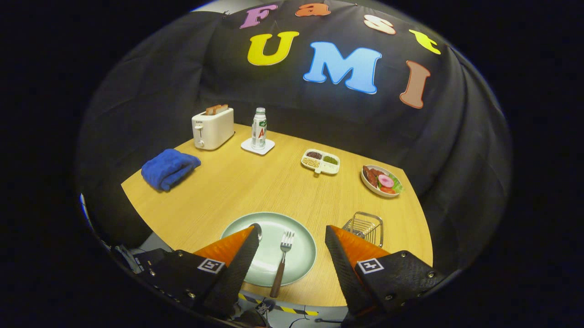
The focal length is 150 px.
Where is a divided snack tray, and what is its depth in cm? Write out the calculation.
Position in the image: (321, 162)
Opposite edges: (302, 157), (339, 168)
Span in pixels = sqrt((339 - 302)**2 + (168 - 157)**2) = 39 px
Actual span ~ 16.0 cm
Distance = focal length * actual span / span in pixels = 150 * 16.0 / 39 = 61.5 cm
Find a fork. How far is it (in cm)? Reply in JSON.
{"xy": [281, 262], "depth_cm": 25.4}
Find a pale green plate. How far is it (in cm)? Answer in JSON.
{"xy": [301, 255], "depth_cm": 27.3}
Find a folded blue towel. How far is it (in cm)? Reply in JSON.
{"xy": [169, 169], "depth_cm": 33.4}
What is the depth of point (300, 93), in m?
0.63
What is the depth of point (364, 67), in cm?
44.0
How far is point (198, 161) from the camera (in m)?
0.48
